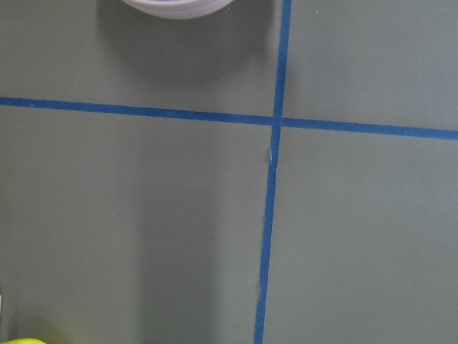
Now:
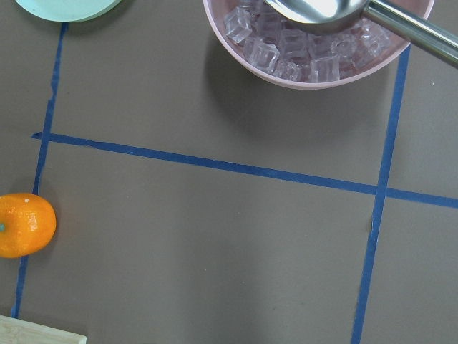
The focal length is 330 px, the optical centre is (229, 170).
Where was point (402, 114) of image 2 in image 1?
[291, 45]
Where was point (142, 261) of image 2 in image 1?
[51, 213]
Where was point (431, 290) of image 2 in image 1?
[331, 213]
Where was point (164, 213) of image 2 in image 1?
[69, 163]
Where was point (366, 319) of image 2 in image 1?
[273, 247]
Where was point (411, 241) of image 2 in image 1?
[309, 167]
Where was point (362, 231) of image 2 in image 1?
[262, 162]
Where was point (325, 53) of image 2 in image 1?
out of view
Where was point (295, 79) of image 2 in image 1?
[173, 9]
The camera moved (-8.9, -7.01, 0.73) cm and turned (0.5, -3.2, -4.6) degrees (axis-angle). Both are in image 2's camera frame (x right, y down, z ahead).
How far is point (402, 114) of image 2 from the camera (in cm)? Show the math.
Match in image 1: (291, 45)
Lens distortion: small
Without the rotation = (291, 45) rotated by (-0.5, 3.2, 4.6) degrees = (320, 53)
Parallax in x = 320 − 402 = -82 px
Pixels from centre = 320 − 229 = 91 px
Depth = (focal length × move right − pixels from centre × move ahead) / parallax = (330 × (-8.9) − 91 × 0.73) / (-82) = (-2937 − 66.43) / (-82) = -3003.43 / (-82) = 36.6 cm
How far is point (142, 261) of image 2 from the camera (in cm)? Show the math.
Match in image 1: (51, 213)
Lens distortion: small
Without the rotation = (51, 213) rotated by (-0.5, 3.2, 4.6) degrees = (71, 201)
Parallax in x = 71 − 142 = -71 px
Pixels from centre = 71 − 229 = -158 px
Depth = (focal length × move right − pixels from centre × move ahead) / parallax = (330 × (-8.9) − (-158) × 0.73) / (-71) = (-2937 − (-115.34)) / (-71) = -2821.66 / (-71) = 39.7 cm
